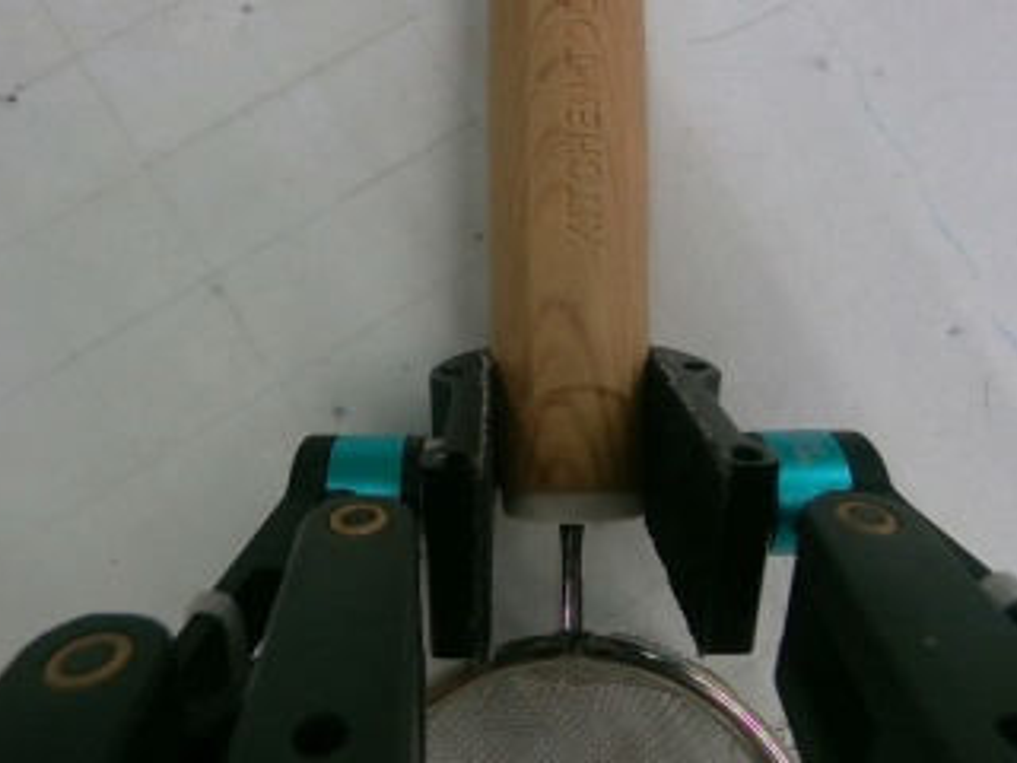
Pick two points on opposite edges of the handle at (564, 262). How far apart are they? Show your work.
Physical size ≈ 1.9 cm
Opposite edges: (494, 262), (643, 262)
Size in pixels = 643 - 494 = 149 px
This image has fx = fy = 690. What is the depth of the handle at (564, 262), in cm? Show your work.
Depth = focal length · physical size / size in pixels = 690 · 1.9 / 149 = 8.8 cm
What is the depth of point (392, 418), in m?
0.107
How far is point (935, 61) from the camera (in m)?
0.117
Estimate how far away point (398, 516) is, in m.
0.066
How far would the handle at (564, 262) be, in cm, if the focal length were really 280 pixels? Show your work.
Depth = focal length · physical size / size in pixels = 280 · 1.9 / 149 = 3.6 cm
